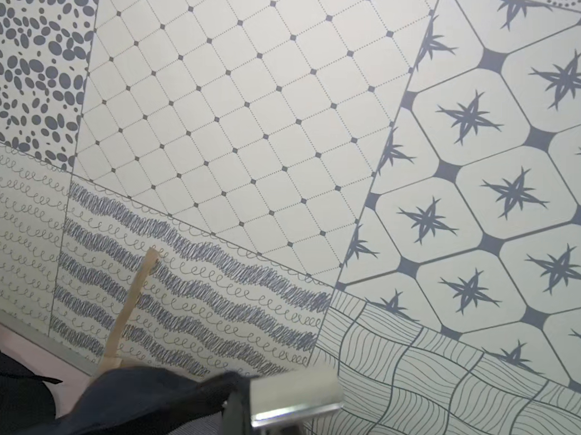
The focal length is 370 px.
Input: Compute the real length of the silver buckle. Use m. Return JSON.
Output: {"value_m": 0.019}
